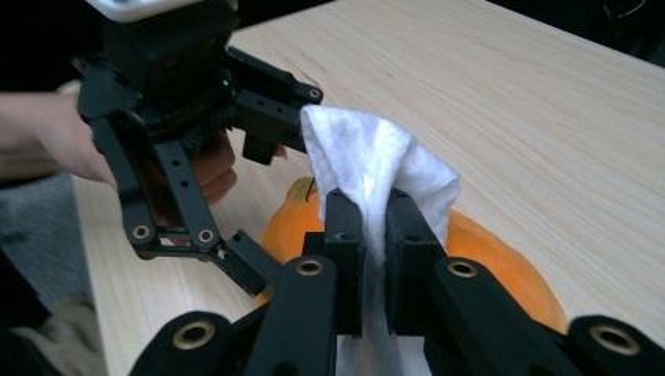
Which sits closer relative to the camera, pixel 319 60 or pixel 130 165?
pixel 130 165

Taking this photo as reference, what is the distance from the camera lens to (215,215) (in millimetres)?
278

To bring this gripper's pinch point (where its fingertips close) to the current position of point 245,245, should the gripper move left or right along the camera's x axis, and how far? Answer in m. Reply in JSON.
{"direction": "left", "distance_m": 0.043}

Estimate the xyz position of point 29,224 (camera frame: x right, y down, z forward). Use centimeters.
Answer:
(-101.3, 12.4, 113.1)

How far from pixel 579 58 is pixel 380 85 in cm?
24.8

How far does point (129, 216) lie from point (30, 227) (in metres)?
1.367

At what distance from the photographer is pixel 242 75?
17.8 cm

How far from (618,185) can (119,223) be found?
410 millimetres

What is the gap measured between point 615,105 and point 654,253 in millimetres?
182

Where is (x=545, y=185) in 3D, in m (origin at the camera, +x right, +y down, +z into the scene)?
(0.177, -0.002, 0.282)

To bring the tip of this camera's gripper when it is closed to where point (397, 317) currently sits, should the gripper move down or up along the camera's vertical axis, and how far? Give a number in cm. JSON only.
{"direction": "down", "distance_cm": 2.3}

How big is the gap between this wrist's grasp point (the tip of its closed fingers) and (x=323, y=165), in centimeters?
1.8

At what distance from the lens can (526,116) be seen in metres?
0.341

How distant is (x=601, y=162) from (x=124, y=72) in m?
0.359

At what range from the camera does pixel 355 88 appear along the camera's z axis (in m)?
0.388

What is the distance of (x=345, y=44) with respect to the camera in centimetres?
45.7

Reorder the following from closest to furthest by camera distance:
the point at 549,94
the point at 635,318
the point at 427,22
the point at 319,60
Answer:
the point at 635,318
the point at 549,94
the point at 319,60
the point at 427,22

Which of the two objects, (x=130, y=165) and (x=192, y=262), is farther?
(x=192, y=262)

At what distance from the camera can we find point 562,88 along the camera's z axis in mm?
370

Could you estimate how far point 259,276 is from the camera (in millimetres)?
126

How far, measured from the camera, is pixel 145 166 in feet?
0.487

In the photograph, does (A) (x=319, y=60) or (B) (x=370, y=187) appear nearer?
(B) (x=370, y=187)

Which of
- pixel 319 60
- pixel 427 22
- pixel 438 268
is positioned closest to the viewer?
pixel 438 268

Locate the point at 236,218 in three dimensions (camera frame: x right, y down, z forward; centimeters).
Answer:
(-7.7, 2.5, 27.5)

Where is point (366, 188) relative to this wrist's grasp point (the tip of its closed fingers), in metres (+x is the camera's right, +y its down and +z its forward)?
(0.001, -0.006, -0.014)

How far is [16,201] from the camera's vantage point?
3.946 ft

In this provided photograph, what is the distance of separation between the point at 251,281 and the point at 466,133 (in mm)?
270
